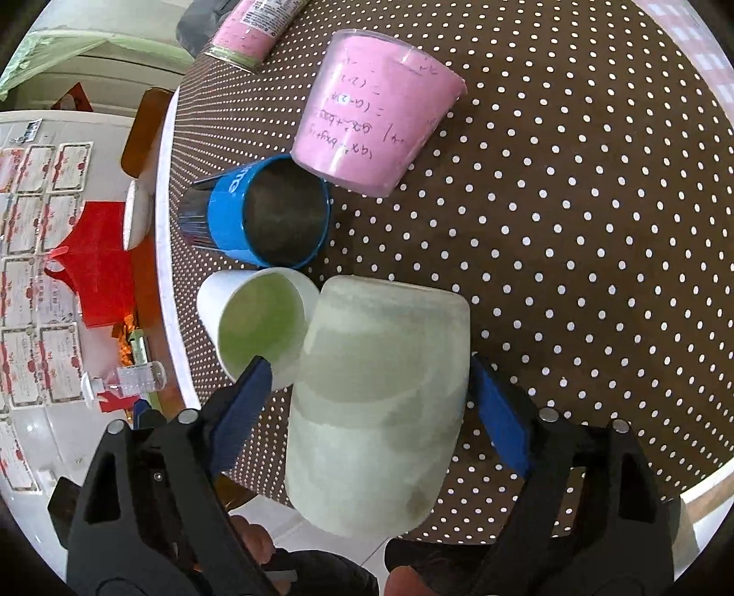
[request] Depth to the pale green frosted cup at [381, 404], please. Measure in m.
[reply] roughly 0.086 m
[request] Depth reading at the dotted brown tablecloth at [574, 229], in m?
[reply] roughly 0.099 m
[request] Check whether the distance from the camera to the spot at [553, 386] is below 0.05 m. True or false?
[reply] false
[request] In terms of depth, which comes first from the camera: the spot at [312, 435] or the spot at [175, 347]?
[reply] the spot at [312, 435]
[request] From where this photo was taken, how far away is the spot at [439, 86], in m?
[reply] roughly 0.085 m
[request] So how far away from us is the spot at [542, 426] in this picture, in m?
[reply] roughly 0.064 m
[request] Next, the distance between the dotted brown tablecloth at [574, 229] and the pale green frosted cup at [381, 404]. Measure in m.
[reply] roughly 0.107 m
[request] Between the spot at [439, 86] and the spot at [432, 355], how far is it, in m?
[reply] roughly 0.099 m
